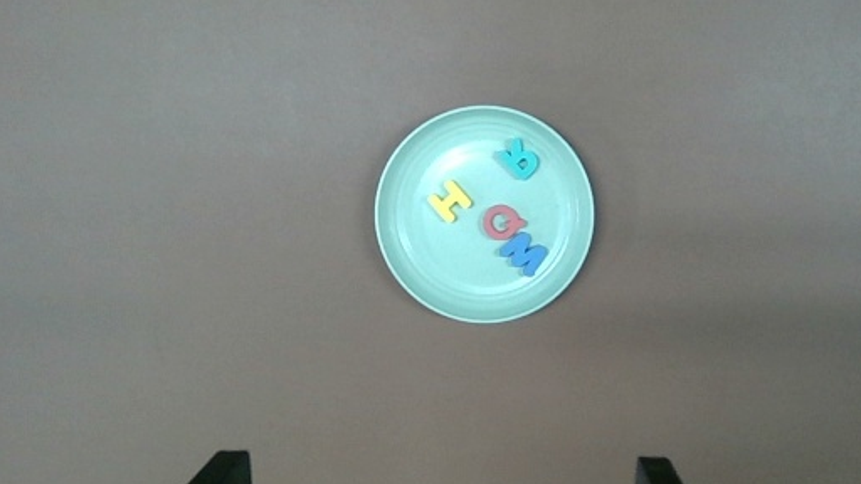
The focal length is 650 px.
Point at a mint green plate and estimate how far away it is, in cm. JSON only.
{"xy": [449, 264], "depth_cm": 62.2}
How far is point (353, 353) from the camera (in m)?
0.64
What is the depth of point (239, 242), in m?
0.63
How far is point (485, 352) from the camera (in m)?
0.64
